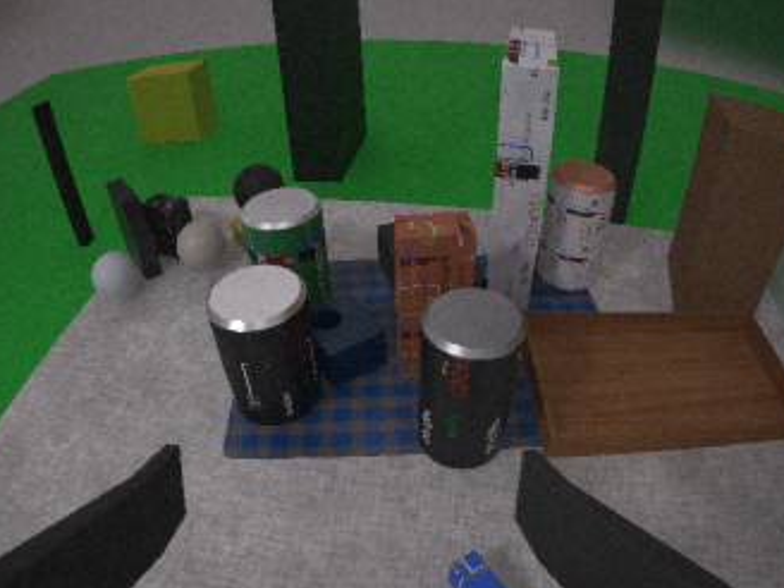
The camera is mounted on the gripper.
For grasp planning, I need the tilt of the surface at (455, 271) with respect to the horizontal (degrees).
90 degrees
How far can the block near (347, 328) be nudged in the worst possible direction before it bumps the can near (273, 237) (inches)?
1.1 in
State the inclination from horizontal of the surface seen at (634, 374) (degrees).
0 degrees
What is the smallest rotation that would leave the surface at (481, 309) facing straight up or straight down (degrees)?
0 degrees
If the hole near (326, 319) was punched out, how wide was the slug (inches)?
1.1 in
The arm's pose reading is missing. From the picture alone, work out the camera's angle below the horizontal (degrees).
38 degrees
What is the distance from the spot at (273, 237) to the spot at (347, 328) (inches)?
3.9 in
